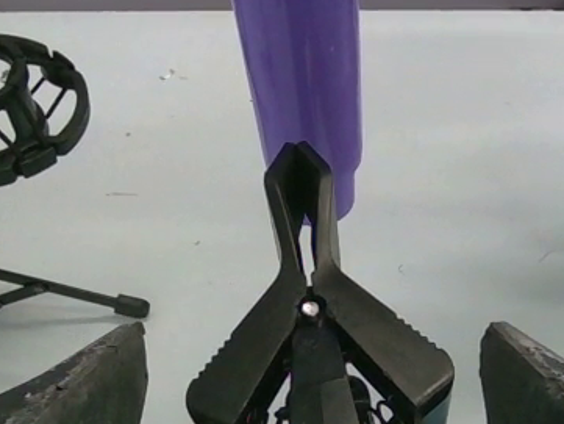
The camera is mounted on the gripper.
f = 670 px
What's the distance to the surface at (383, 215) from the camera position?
47.4 centimetres
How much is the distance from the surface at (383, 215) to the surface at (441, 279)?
6.8 centimetres
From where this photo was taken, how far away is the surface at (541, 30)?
59.1 centimetres
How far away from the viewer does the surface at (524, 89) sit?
54.2 centimetres
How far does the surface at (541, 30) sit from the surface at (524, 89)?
8.5 centimetres
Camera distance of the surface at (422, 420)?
12.3 centimetres
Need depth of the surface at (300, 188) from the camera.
16.1 centimetres
